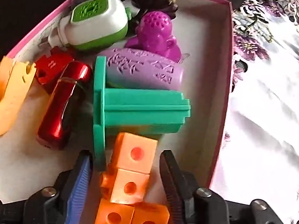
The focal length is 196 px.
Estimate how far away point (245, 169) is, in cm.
12.8
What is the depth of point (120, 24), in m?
0.16
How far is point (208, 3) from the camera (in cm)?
21.4
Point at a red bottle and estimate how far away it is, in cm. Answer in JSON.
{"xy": [63, 103], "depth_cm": 13.1}
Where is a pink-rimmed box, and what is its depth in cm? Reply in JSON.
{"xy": [223, 59], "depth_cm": 16.6}
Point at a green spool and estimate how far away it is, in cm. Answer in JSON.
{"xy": [130, 106], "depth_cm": 11.6}
